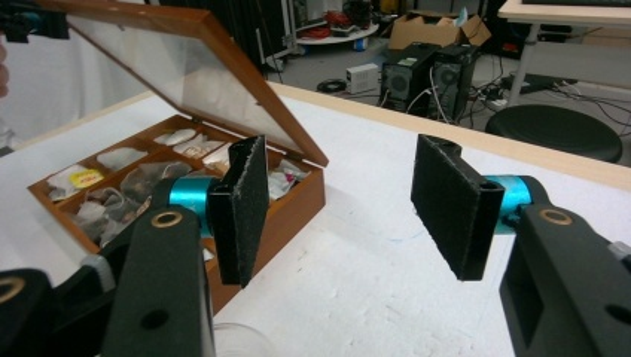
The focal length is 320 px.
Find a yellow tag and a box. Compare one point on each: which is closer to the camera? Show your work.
Yellow tag: pixel (87, 177), depth ~ 35.5 cm
Box: pixel (423, 26), depth ~ 236.9 cm
Comparison: 35.5 < 236.9
Closer: yellow tag
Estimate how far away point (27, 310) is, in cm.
5.1
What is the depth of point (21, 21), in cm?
28.0
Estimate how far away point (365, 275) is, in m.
0.290
